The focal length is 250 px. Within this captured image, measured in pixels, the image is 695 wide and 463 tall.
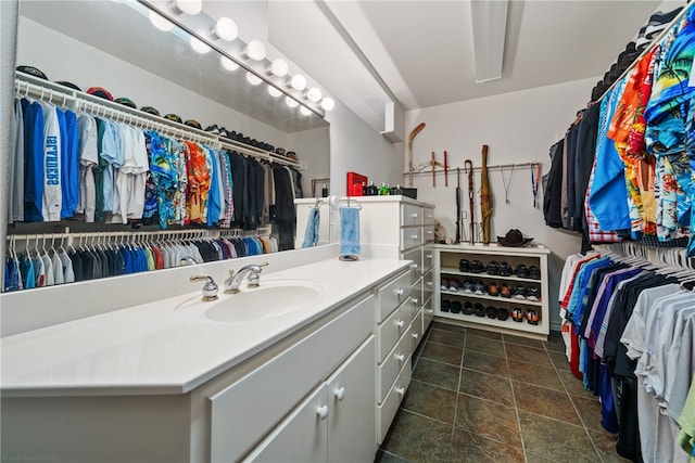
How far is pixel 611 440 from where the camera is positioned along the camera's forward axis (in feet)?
4.05

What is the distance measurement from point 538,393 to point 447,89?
9.48ft

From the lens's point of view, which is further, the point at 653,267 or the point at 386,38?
the point at 386,38

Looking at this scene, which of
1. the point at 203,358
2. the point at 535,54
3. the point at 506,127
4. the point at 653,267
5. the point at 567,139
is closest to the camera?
the point at 203,358

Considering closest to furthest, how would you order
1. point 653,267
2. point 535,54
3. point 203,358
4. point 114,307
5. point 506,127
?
point 203,358, point 114,307, point 653,267, point 535,54, point 506,127

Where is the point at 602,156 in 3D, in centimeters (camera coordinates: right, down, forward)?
(120, -35, 117)

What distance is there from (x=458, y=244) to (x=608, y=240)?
1470 mm

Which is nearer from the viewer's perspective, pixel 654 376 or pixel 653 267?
pixel 654 376

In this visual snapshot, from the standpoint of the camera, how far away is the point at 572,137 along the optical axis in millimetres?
1620

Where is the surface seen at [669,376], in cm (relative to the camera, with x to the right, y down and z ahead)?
(105, 47, 81)

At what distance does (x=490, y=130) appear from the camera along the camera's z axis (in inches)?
114

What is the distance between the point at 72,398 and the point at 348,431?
2.53 feet

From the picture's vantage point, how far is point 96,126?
2.42 ft

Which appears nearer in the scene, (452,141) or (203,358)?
(203,358)

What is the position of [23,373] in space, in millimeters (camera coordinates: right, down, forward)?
(-558, 245, 426)

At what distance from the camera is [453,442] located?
1.25 m

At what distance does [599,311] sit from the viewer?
48.6 inches

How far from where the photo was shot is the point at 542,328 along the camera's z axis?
2309 mm

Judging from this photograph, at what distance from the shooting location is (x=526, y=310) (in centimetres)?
257

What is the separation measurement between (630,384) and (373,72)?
2.65 metres

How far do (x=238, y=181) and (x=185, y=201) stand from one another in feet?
0.86

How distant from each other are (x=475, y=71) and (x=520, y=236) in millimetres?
1702

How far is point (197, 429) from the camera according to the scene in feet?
1.40
